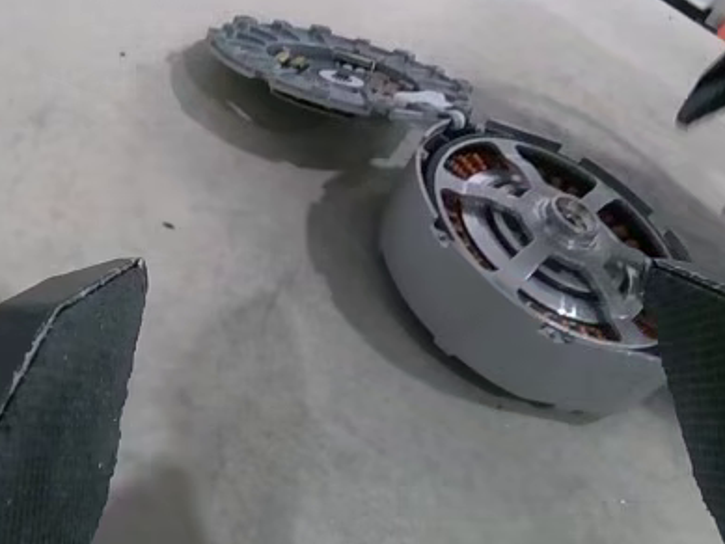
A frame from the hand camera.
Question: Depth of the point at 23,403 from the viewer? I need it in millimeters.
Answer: 67 mm

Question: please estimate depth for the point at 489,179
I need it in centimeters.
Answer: 20.1 cm

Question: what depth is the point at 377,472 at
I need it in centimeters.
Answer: 14.9 cm

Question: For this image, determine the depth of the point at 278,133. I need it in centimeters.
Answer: 21.5 cm

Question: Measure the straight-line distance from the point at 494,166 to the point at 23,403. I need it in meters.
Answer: 0.162 m

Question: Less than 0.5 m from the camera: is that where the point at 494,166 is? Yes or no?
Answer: yes

